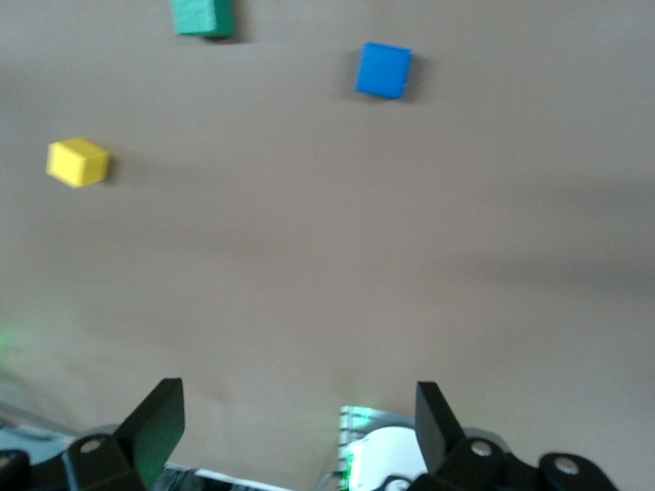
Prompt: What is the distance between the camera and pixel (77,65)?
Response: ~54.7 cm

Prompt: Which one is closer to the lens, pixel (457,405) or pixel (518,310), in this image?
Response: Pixel (518,310)

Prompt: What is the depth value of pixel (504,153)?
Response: ~46.7 cm

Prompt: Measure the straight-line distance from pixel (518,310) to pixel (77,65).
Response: ~69.8 cm

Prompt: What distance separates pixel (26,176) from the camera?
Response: ~64.4 cm

